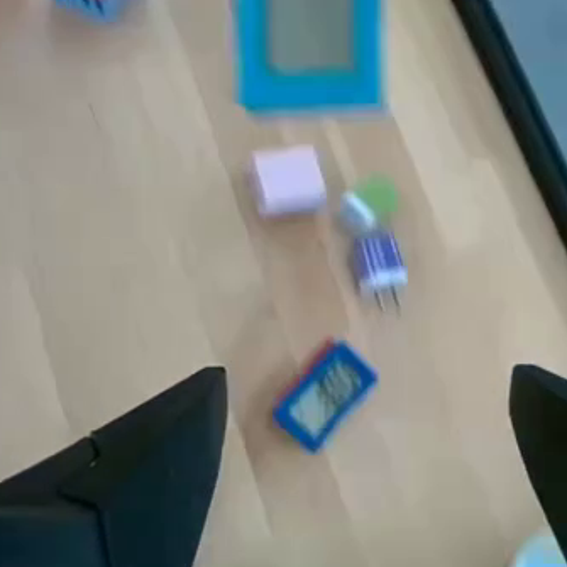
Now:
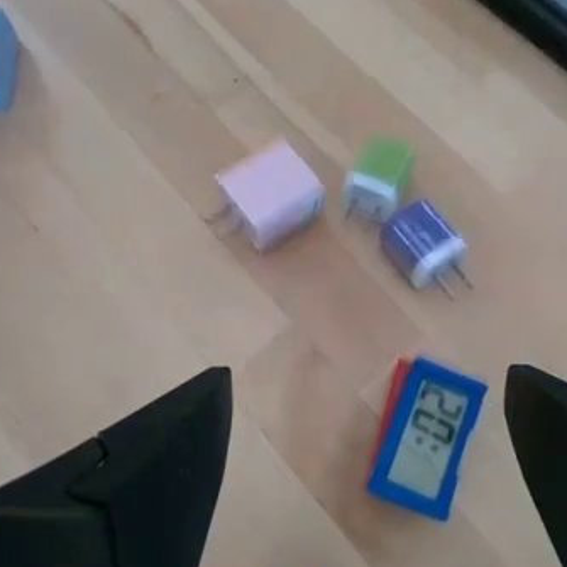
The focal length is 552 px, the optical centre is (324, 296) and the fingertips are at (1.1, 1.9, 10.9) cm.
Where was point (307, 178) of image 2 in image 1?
[317, 183]
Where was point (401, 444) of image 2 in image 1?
[306, 394]
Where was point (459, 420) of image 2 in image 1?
[349, 392]
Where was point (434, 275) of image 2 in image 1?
[376, 288]
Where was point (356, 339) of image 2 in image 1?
[302, 310]
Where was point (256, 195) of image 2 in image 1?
[276, 178]
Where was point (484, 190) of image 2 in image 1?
[438, 243]
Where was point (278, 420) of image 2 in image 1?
[228, 348]
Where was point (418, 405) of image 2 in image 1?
[328, 372]
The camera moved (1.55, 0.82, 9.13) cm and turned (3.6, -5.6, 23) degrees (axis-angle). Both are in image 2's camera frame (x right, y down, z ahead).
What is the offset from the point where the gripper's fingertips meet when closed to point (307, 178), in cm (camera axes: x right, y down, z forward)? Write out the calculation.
In image 1: (317, 183)
Lens distortion: small
With the camera's turn undone = (317, 183) rotated by (-3.6, 5.6, -23) degrees = (333, 219)
Parallax in y = 219 - 178 = 41 px
Pixels from centre = 219 - 296 = -77 px
Depth = (focal length * move down - pixels from centre * move ahead) / parallax = (552 * 0.82 - (-77) * 9.13) / 41 = (452.64 - (-703.01)) / 41 = 1155.65 / 41 = 28.2 cm
Right of the camera = (x - centre x) * depth / focal length = (307 - 324) * 28.2 / 552 = -0.9 cm
Down from the camera = (y - centre y) * depth / focal length = (178 - 296) * 28.2 / 552 = -6.0 cm
Offset = (right, down, depth) - fingertips = (-0.9, -6.0, 28.2) - (1.1, 1.9, 10.9) = (-2.0, -7.9, 17.3) cm
Is that point where the fingertips would close? no
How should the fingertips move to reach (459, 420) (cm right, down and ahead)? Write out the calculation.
In image 1: (349, 392)
Lens distortion: small
With the camera's turn undone = (349, 392) rotated by (-3.6, 5.6, -23) degrees = (446, 400)
Parallax in y = 400 - 420 = -20 px
Pixels from centre = 400 - 296 = 104 px
Depth = (focal length * move down - pixels from centre * move ahead) / parallax = (552 * 0.82 - 104 * 9.13) / (-20) = (452.64 - 949.52) / (-20) = -496.88 / (-20) = 24.8 cm
Right of the camera = (x - centre x) * depth / focal length = (459 - 324) * 24.8 / 552 = 6.1 cm
Down from the camera = (y - centre y) * depth / focal length = (420 - 296) * 24.8 / 552 = 5.6 cm
Offset = (right, down, depth) - fingertips = (6.1, 5.6, 24.8) - (1.1, 1.9, 10.9) = (5.0, 3.7, 13.9) cm
Is that point where the fingertips would close? no
